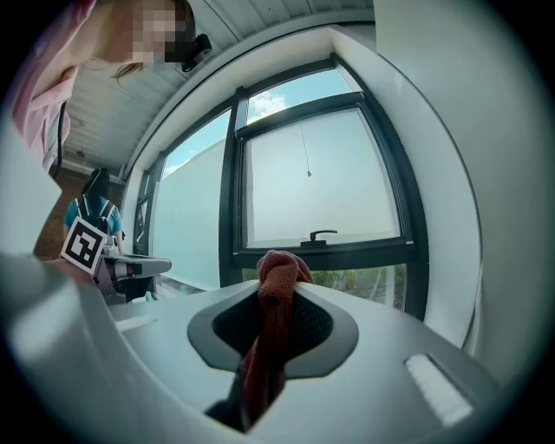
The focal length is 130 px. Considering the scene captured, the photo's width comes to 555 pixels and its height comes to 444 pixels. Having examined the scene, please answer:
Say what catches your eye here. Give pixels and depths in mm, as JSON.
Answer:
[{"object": "cloth", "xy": [273, 287], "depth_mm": 80}]

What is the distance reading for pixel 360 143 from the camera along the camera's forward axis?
59.8 cm

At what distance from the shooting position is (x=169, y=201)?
1.313 meters

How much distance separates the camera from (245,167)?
82.5cm

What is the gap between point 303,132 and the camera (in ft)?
2.412

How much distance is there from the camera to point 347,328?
44mm

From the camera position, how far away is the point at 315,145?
69.9cm

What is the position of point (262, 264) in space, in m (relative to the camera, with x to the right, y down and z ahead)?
(-0.012, 0.037, 0.098)

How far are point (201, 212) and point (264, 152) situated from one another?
0.703 m

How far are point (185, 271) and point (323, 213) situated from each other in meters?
1.304

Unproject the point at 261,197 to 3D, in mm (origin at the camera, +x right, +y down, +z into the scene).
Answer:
(-101, -119, 793)

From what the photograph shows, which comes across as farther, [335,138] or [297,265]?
[335,138]

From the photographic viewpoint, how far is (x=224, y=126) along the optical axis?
1075 mm

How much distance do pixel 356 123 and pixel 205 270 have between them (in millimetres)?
1481

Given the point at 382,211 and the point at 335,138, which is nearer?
the point at 382,211

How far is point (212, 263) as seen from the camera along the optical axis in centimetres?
89.1

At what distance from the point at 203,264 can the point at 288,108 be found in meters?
1.286

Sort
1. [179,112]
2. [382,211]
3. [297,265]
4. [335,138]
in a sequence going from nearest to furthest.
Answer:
[297,265] → [382,211] → [335,138] → [179,112]
